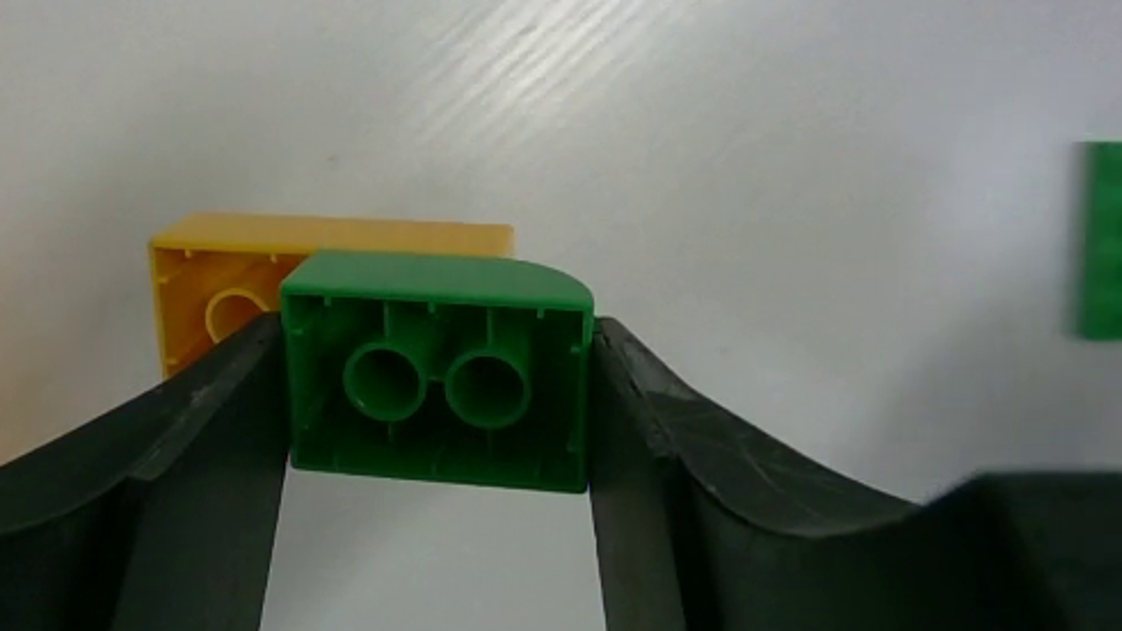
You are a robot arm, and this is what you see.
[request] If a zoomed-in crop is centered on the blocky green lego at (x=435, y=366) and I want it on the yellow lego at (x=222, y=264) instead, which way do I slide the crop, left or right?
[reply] left
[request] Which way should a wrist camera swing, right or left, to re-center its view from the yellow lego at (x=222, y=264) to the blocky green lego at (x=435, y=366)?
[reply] right
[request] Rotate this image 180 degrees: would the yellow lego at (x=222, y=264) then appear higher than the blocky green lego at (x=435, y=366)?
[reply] no
